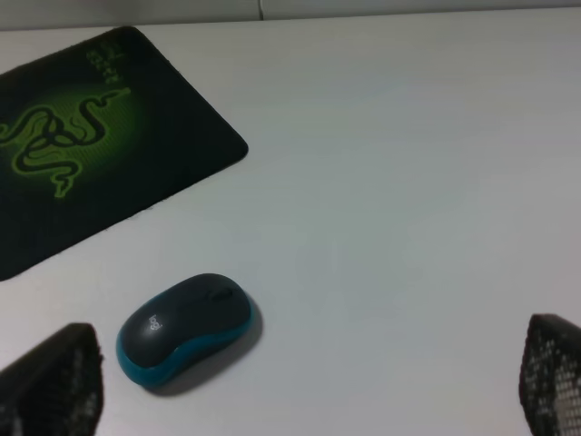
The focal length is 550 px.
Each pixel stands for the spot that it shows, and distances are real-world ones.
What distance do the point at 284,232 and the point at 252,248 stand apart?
0.100 ft

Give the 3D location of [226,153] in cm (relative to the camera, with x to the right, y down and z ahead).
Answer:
(-5.9, -6.4, 51.7)

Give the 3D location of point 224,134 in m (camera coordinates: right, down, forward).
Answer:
(-0.063, -0.084, 0.533)

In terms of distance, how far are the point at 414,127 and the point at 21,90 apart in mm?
418

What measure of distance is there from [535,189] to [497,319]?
133 mm

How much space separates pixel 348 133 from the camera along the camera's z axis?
20.71 inches

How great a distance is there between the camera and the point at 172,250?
0.456m

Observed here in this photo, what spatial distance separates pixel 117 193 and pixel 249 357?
20.3 cm

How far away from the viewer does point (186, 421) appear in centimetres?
36.8

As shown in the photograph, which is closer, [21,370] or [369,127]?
[21,370]

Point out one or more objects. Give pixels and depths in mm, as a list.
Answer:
- mouse (186, 330): 370 mm

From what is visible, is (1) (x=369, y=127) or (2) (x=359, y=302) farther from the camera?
(1) (x=369, y=127)

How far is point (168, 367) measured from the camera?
366 millimetres

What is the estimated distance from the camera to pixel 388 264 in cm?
43.1

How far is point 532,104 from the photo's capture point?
531mm

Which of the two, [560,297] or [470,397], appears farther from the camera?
[560,297]

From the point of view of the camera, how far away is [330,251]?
0.443 meters

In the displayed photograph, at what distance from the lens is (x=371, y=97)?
0.555 meters
